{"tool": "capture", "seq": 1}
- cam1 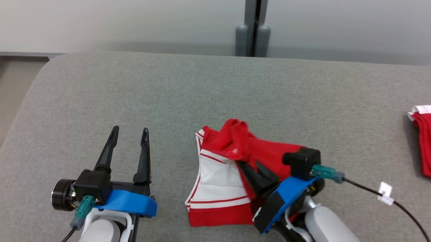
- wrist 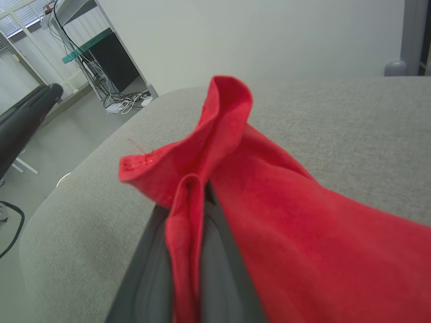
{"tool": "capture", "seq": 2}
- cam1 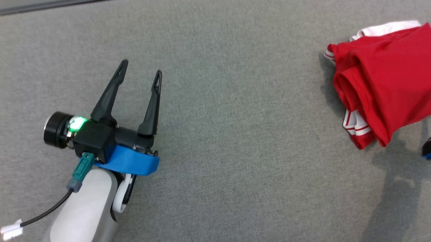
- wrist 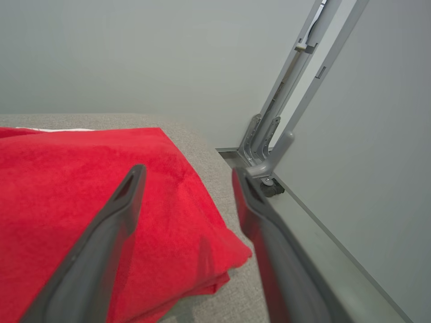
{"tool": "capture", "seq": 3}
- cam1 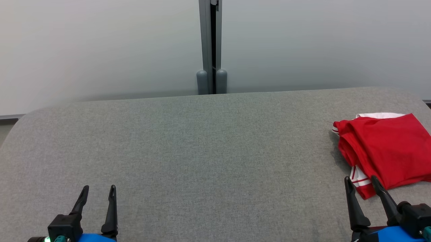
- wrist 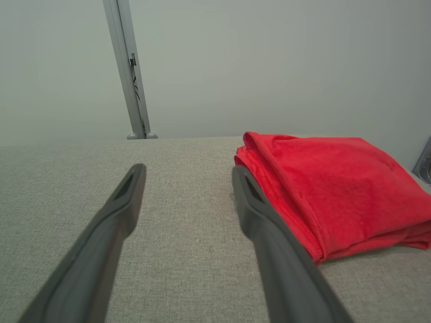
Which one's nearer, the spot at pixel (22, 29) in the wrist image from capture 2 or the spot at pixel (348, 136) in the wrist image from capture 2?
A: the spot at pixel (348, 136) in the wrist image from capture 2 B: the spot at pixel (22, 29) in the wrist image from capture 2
B
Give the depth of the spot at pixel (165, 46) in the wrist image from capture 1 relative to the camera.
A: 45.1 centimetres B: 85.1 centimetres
B
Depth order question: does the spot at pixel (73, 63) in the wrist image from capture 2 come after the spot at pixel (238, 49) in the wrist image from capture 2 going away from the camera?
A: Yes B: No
B
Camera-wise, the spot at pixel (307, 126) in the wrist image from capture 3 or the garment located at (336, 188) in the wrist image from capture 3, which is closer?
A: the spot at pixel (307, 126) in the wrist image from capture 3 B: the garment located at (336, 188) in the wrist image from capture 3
B
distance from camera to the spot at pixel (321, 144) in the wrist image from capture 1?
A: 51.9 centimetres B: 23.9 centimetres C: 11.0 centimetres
B
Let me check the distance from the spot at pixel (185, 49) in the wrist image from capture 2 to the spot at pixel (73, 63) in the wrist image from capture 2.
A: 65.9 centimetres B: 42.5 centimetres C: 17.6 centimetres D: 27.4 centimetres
D
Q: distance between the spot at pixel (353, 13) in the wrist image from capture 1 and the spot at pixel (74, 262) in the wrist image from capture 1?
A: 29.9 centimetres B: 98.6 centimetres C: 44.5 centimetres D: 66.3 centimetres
D
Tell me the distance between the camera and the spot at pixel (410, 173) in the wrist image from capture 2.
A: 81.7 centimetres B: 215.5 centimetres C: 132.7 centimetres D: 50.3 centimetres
D
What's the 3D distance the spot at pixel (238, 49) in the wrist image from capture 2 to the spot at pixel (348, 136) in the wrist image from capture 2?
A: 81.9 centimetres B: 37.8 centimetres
B
